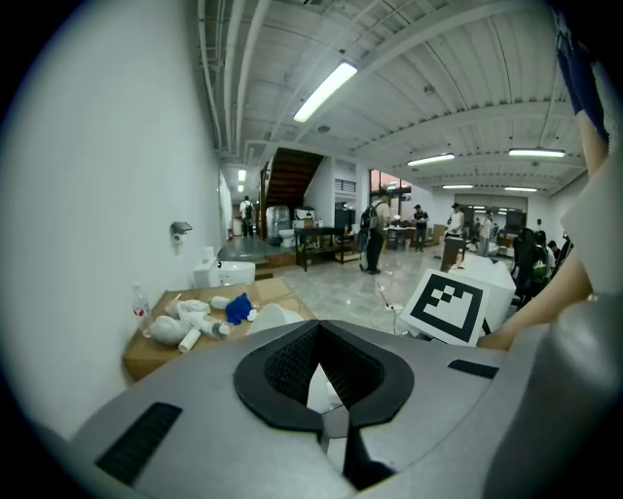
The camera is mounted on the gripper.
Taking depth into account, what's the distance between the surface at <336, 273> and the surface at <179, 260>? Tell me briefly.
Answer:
Best guess: 2.41 m.
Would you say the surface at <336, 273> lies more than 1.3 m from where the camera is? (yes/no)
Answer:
yes
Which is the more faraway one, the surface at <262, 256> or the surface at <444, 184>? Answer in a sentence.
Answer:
The farther one is the surface at <444, 184>.
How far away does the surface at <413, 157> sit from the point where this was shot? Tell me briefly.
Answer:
Approximately 3.15 m.
